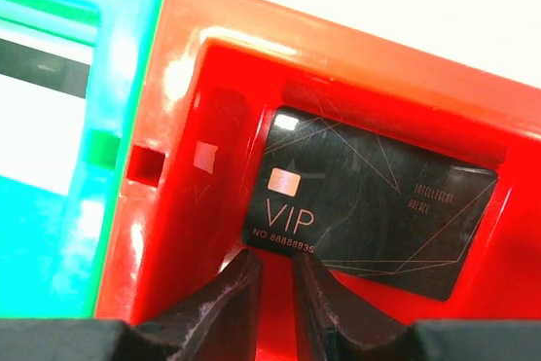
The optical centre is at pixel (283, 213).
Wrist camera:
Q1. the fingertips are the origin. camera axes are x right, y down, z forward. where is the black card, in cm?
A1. (3.5, -1.7, -0.5)

